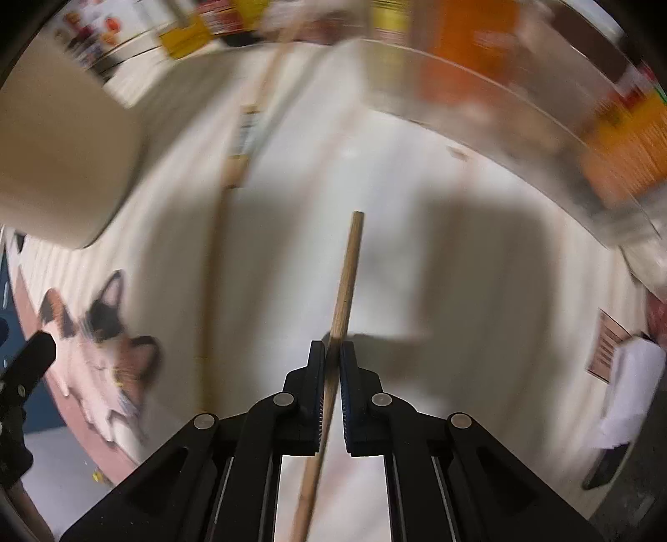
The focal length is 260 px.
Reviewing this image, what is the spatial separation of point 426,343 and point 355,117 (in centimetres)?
15.1

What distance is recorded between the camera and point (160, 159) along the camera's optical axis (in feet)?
0.538

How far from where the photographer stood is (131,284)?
0.150 meters

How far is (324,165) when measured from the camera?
0.146 m

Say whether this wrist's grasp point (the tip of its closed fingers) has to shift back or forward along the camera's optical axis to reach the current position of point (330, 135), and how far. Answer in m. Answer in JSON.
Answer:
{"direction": "forward", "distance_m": 0.020}

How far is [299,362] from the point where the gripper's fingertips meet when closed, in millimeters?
19

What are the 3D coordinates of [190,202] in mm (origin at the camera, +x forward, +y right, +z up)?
(153, -97, 56)

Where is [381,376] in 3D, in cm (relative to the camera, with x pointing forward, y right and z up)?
(12.6, 2.6, -4.8)

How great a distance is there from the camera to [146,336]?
14.3 centimetres

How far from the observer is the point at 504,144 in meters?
0.120

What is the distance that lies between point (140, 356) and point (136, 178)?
0.151 m

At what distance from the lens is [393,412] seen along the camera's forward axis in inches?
2.89

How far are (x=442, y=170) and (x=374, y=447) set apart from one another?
151 mm

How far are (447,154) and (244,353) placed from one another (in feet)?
0.573

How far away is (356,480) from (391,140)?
0.691 ft

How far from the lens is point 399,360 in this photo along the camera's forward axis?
0.127m

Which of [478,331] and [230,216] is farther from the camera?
[230,216]

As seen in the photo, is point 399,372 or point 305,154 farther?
point 305,154

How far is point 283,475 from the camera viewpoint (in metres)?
0.122

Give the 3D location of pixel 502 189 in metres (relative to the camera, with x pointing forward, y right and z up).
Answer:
(0.133, 0.112, 0.062)

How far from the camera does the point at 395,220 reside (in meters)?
0.137

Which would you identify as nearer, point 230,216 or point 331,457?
point 331,457

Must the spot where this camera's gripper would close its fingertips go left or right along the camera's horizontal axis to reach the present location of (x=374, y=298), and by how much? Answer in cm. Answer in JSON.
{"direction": "right", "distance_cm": 2.1}

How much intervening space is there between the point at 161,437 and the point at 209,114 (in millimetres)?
258

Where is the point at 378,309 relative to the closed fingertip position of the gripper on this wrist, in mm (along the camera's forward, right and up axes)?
(2, 23, 23)
